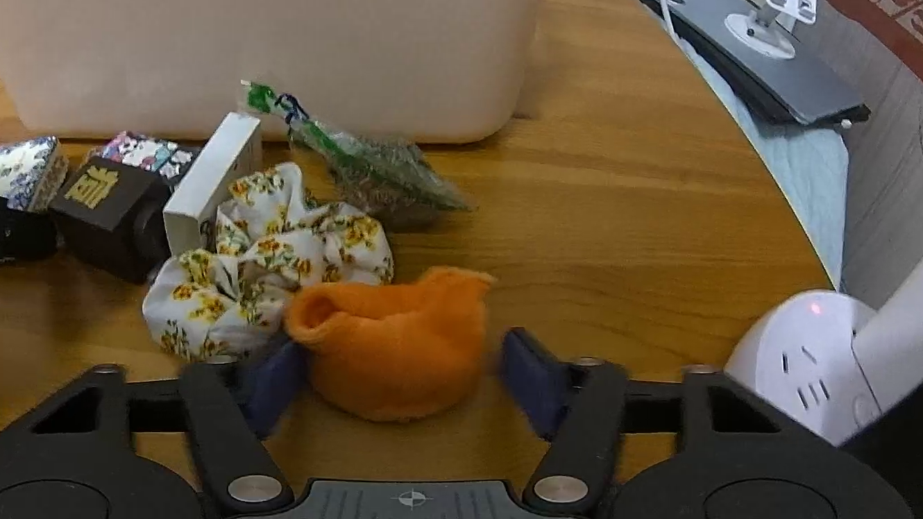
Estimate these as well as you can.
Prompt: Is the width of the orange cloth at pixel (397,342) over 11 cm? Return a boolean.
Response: False

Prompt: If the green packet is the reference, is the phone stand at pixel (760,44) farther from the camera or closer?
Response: Farther

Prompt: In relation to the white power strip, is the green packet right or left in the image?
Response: Left

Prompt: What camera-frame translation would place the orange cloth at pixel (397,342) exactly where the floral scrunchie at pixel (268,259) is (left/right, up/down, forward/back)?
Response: 4.4 cm left / 2.3 cm up / 2.1 cm forward

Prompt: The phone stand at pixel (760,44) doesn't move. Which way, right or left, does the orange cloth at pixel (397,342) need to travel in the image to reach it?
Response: Right

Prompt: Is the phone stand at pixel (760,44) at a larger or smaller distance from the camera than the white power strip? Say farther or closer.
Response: Farther

